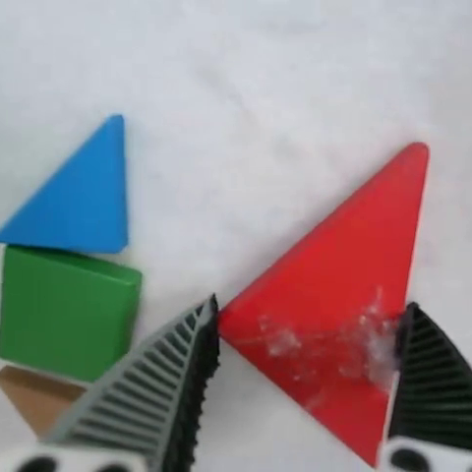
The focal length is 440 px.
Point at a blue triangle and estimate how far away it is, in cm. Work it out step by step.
Location: (76, 197)
Opposite edges: (53, 174), (126, 245)
Span in the image = sqrt((126 - 53)^2 + (245 - 174)^2) = 102 px
Real span ≈ 2.3 cm
Depth = focal length * real span / span in the image = 440 * 2.3 / 102 = 9.9 cm
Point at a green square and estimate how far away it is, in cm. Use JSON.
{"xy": [66, 310], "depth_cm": 11.3}
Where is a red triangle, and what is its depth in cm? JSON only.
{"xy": [336, 285], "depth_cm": 11.0}
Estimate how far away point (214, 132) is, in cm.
10.6
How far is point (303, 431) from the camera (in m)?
0.138
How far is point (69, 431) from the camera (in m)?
0.079
